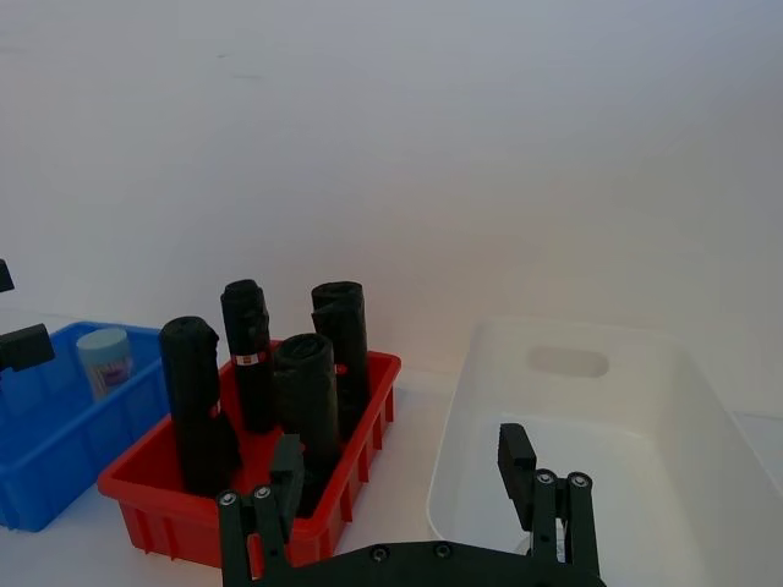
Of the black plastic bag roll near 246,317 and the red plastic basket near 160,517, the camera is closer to the red plastic basket.
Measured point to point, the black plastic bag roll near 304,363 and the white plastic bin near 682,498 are 331 millimeters apart.
